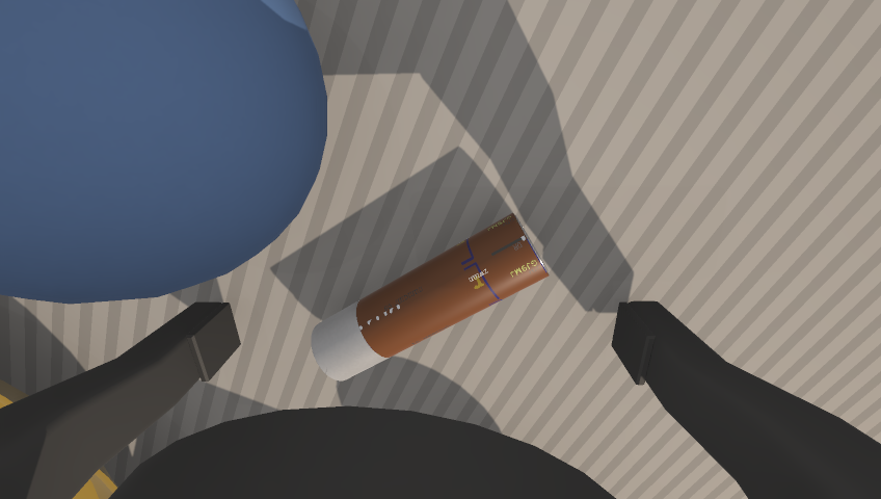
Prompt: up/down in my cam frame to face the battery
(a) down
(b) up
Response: b

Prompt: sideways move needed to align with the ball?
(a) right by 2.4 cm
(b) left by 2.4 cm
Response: b

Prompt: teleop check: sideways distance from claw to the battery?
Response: right by 0.3 cm

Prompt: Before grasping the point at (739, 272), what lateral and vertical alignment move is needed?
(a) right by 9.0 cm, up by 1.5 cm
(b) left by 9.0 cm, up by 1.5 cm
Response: a

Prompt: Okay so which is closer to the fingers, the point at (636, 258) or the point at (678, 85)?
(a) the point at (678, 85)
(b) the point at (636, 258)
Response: b

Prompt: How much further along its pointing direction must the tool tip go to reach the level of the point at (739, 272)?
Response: 0.6 cm

